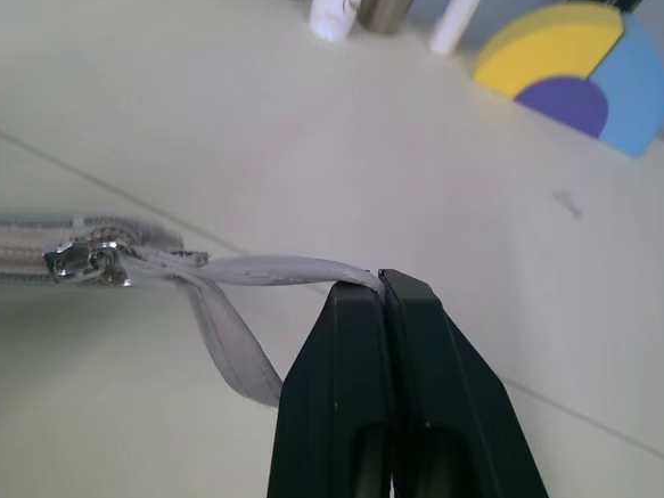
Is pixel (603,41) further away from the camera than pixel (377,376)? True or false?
true
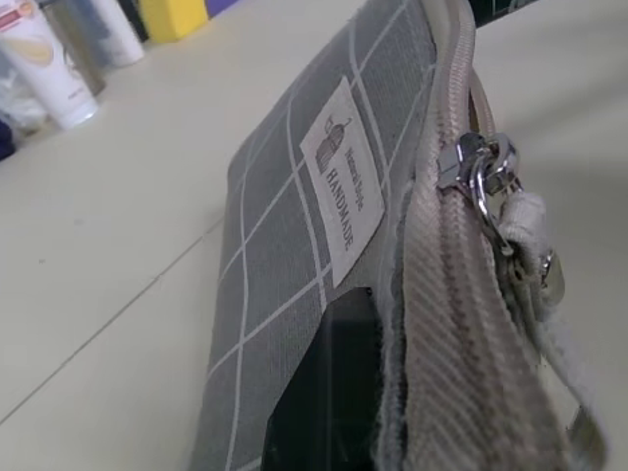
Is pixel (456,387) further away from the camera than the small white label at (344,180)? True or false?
false
